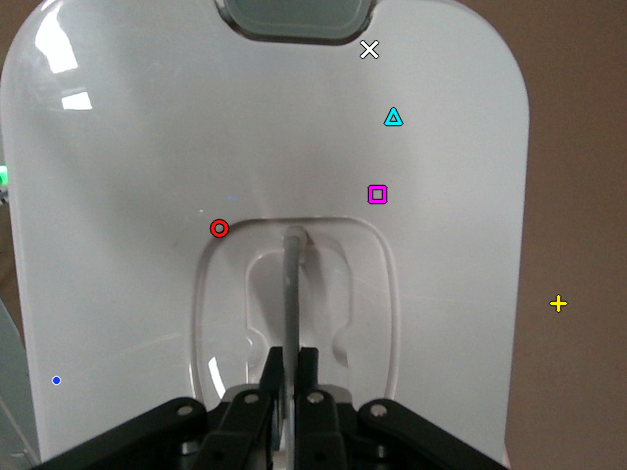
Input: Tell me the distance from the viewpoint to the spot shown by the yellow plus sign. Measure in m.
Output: around 0.443 m
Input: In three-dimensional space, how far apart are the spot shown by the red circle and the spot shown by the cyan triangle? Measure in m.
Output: around 0.092 m
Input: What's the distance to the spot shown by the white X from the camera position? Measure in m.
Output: around 0.160 m
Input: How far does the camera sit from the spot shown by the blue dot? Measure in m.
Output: around 0.164 m
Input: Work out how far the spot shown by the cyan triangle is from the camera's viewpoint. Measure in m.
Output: around 0.168 m
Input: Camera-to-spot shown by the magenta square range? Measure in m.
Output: around 0.174 m
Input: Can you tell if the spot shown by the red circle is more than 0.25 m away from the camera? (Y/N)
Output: N
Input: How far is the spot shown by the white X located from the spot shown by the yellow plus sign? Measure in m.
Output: around 0.416 m
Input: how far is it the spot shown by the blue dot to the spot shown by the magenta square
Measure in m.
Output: around 0.164 m
